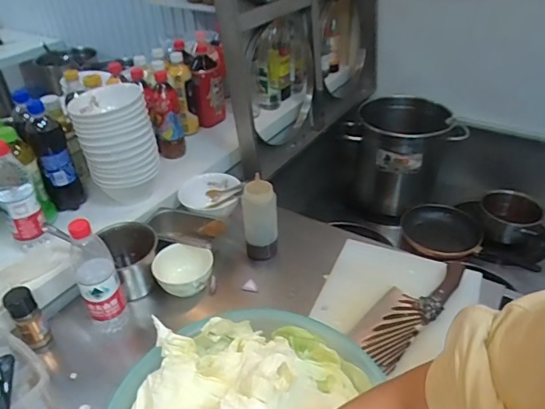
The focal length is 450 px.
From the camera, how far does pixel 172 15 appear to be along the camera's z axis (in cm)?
239.2

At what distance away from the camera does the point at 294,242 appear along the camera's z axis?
1273 millimetres

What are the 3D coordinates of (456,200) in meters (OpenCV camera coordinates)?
(0.654, -0.013, 1.610)

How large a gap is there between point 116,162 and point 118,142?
4.4 centimetres

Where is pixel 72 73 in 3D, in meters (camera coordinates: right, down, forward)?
(-0.477, -0.313, 1.081)

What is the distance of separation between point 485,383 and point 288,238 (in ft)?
3.207

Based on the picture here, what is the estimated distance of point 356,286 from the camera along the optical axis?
841 millimetres

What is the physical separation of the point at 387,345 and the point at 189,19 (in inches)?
80.17

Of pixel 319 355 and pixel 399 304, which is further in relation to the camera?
pixel 399 304

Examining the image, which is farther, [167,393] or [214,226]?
[214,226]

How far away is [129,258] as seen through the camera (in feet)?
3.061

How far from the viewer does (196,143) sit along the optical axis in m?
1.247

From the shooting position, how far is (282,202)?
1790 millimetres

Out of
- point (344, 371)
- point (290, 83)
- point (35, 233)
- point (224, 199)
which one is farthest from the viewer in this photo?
point (290, 83)

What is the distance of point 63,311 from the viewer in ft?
2.884

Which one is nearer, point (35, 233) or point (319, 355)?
point (319, 355)

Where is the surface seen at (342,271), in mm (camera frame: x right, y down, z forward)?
(135, 128, 867)

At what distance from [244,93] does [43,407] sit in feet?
2.565

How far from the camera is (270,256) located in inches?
37.91

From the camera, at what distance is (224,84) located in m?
1.320

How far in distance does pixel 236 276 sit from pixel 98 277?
27.7 centimetres

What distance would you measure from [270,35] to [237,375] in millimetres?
1161

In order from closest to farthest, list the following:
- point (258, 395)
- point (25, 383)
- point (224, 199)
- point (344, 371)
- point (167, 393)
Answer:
point (258, 395), point (167, 393), point (344, 371), point (25, 383), point (224, 199)
